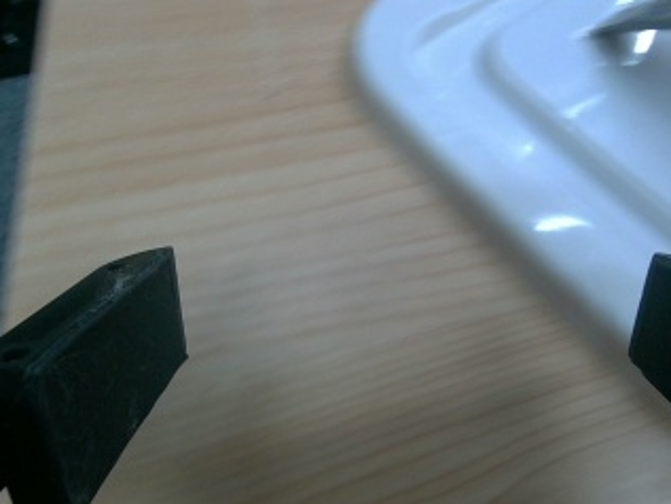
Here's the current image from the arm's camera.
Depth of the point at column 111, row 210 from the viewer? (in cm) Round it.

~14 cm

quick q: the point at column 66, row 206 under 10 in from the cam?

Yes

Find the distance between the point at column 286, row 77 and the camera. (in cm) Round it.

~16 cm

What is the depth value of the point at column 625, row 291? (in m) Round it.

~0.11 m

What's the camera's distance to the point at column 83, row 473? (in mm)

~64 mm

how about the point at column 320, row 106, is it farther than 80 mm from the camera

Yes

